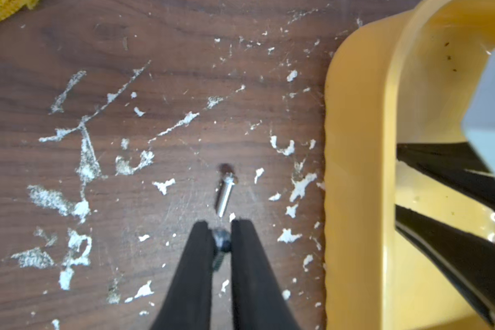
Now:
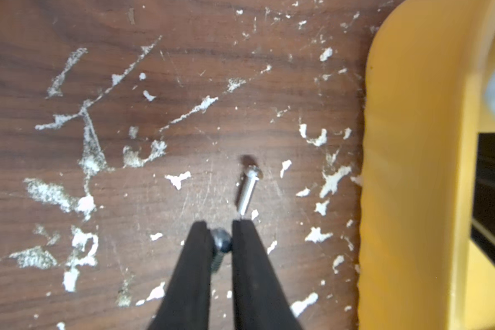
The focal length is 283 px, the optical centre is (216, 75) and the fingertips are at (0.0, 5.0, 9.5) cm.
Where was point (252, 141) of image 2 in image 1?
[229, 151]
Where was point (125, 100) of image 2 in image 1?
[118, 115]
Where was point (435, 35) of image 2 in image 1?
[369, 61]
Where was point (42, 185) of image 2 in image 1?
[43, 191]
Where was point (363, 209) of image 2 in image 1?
[326, 212]
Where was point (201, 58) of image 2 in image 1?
[184, 79]
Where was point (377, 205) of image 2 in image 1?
[337, 208]
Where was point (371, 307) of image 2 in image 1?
[337, 304]
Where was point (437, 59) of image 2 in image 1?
[370, 80]
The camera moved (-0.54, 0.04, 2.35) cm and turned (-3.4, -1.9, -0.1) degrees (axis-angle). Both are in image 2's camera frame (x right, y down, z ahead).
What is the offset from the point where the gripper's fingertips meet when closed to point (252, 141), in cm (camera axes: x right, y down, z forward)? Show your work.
Same point in image 1: (229, 151)
Lens distortion: small
Corrected for the turn = (229, 151) rotated by (3.4, 1.9, 0.1) degrees = (238, 133)
Parallax in x = 238 - 252 = -14 px
Pixels from centre = 238 - 216 = 22 px
Depth = (focal length * move right - pixels from centre * move ahead) / parallax = (283 * (-0.54) - 22 * 2.35) / (-14) = (-152.82 - 51.7) / (-14) = -204.52 / (-14) = 14.6 cm
Right of the camera ≈ 1.9 cm
Down from the camera ≈ 3.2 cm
From the fingertips = (right, down, depth) - fingertips = (1.9, 3.2, 14.6) - (0.0, 5.0, 9.5) = (1.9, -1.8, 5.1) cm
Between the fingers? no
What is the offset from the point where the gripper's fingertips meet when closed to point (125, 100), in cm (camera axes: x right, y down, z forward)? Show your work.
Same point in image 1: (118, 115)
Lens distortion: small
Corrected for the turn = (118, 115) rotated by (3.4, 1.9, 0.1) degrees = (129, 97)
Parallax in x = 129 - 125 = 4 px, too small to triangulate
Estimated depth ≈ 13.3 cm
Right of the camera = (x - centre x) * depth / focal length = (125 - 216) * 13.3 / 283 = -4.3 cm
Down from the camera = (y - centre y) * depth / focal length = (100 - 75) * 13.3 / 283 = 1.2 cm
From the fingertips = (right, down, depth) - fingertips = (-4.3, 1.2, 13.3) - (0.0, 5.0, 9.5) = (-4.3, -3.8, 3.8) cm
Between the fingers? no
